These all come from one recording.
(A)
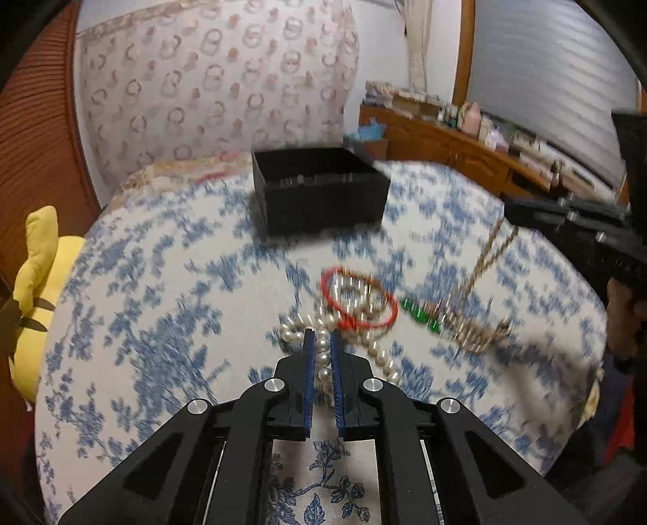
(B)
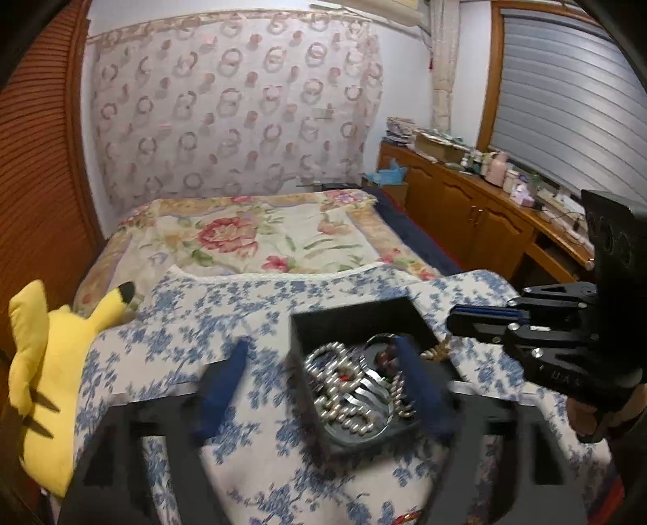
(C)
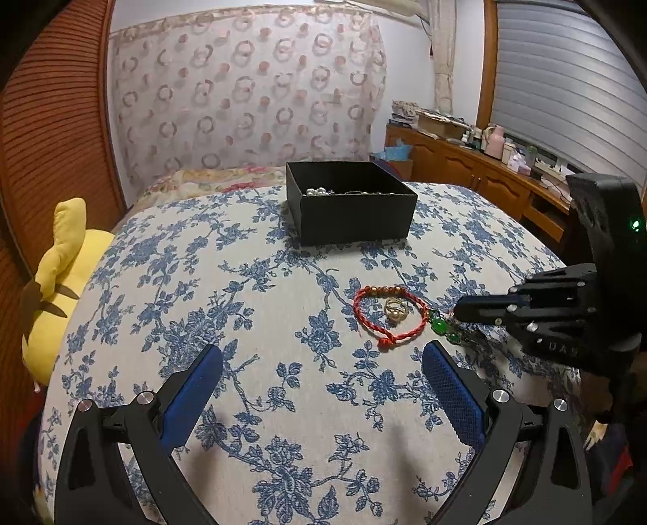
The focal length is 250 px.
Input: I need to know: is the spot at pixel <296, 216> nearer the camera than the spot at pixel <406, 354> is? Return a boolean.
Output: False
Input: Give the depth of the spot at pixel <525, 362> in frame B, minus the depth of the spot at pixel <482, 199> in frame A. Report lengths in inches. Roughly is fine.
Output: -11 in
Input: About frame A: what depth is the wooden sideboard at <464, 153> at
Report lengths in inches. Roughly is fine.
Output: 48 in
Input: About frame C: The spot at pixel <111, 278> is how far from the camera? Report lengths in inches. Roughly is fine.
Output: 8 in
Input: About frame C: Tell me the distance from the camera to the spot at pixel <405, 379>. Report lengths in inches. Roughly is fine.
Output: 6 in
